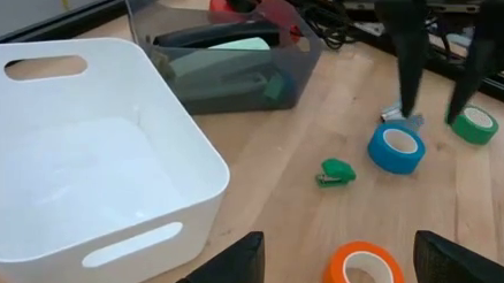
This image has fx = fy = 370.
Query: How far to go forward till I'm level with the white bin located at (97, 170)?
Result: 207 mm
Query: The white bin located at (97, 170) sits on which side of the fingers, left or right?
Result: left
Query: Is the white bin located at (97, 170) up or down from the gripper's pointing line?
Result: down
